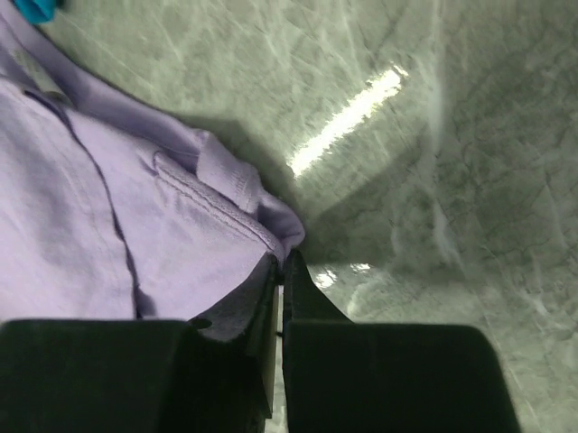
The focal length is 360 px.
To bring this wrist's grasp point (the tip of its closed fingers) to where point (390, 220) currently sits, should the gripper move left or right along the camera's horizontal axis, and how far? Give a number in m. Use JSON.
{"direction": "right", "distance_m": 0.037}

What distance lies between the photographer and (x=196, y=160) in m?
0.150

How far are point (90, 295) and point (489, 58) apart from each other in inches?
10.37

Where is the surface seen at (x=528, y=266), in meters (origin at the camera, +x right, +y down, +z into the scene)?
(0.068, 0.015, 0.103)

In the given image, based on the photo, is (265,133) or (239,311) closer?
(239,311)

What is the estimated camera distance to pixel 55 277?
24.1 centimetres

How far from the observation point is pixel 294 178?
0.432 feet

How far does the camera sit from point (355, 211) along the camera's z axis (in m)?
0.125

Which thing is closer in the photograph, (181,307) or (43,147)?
(43,147)

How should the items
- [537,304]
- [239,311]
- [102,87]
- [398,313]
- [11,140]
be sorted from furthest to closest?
[11,140]
[102,87]
[398,313]
[537,304]
[239,311]

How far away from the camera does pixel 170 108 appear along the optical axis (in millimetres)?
147

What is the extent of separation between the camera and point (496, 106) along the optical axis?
8.8 cm

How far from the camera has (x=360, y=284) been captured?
0.462 ft

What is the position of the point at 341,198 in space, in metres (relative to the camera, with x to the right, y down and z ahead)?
(0.016, -0.006, 0.125)

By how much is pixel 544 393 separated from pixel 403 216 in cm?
8.0

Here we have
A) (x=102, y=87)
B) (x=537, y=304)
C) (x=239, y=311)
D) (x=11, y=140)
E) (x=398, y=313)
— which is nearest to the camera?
(x=239, y=311)

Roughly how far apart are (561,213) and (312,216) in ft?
0.254

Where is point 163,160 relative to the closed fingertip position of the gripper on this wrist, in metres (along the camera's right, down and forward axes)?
(-0.052, -0.042, 0.004)

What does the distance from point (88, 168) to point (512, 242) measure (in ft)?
0.630

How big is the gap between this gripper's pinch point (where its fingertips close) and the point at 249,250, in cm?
1.6

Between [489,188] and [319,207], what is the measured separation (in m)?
0.057

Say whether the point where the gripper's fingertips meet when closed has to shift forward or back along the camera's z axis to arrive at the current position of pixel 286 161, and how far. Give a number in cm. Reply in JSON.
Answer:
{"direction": "back", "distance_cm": 1.9}

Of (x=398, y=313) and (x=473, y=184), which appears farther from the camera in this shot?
(x=398, y=313)

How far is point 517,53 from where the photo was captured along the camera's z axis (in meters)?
0.081

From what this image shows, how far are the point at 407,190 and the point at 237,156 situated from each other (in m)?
0.067

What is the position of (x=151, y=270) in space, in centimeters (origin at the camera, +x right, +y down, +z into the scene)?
(-8.5, 3.2, 20.7)

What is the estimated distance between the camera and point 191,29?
0.123 metres
